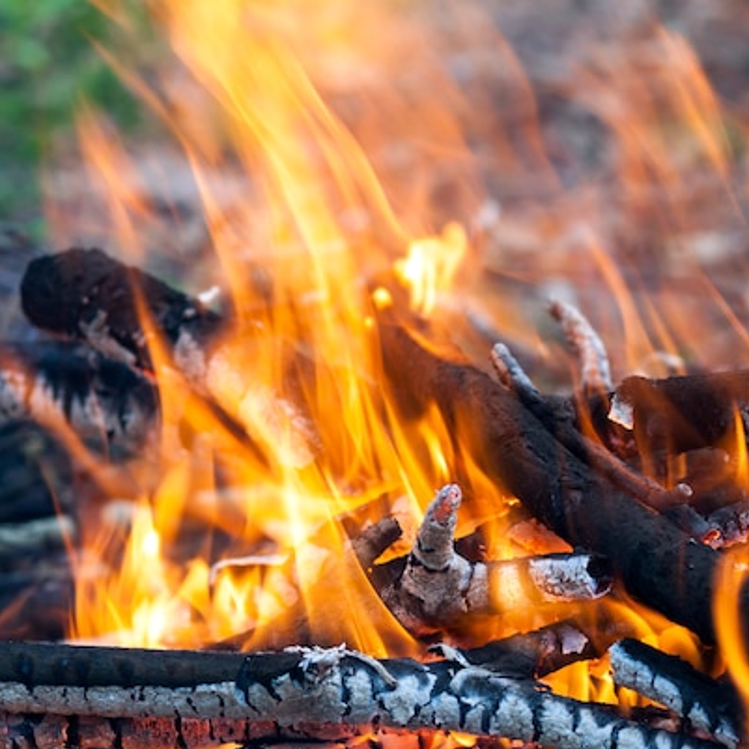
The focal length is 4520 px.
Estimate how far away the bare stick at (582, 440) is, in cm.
245.0
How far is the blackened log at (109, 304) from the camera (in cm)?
273.1
